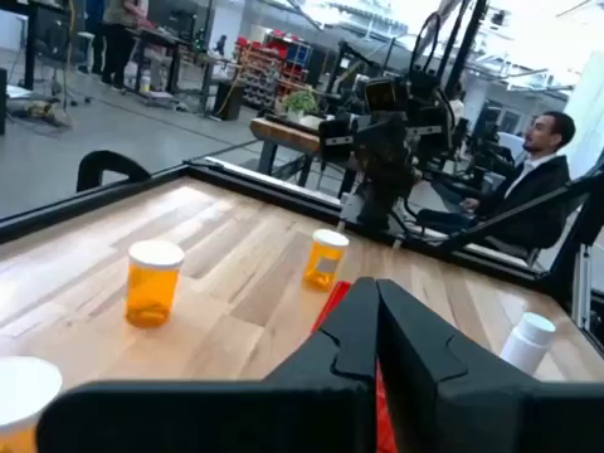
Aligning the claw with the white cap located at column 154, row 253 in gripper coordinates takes 17.3cm left and 8.3cm down.
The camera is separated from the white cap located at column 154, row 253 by 34.9cm.
